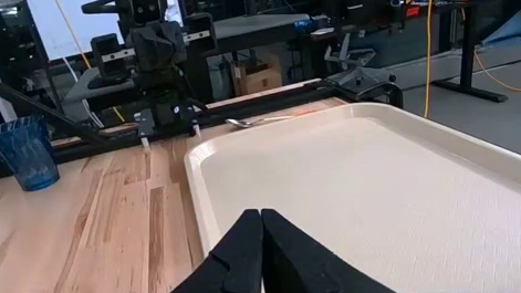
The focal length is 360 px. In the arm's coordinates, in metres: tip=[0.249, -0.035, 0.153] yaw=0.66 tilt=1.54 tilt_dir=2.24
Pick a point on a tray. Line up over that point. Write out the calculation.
Tray: at (399, 199)
Going straight down, the gripper lands: below the image
Offset right in the image ≈ 0.150 m
Offset up in the image ≈ 0.259 m
Image right, in the arm's axes = (cos(yaw), sin(yaw)) = (cos(0.66), sin(0.66)) = (0.790, 0.613)
Image up, in the arm's axes = (-sin(yaw), cos(yaw)) = (-0.613, 0.790)
Move = offset right × image right + offset up × image up = 0.150 × (0.790, 0.613) + 0.259 × (-0.613, 0.790) = (-0.040, 0.297) m
Goal = tip + move = (0.249, -0.035) + (-0.040, 0.297) = (0.209, 0.262) m
Length of the move = √((-0.040)² + 0.297²) = 0.300 m
Lined up before moving (within 0.02 m)? 0.300 ≥ 0.02, so no
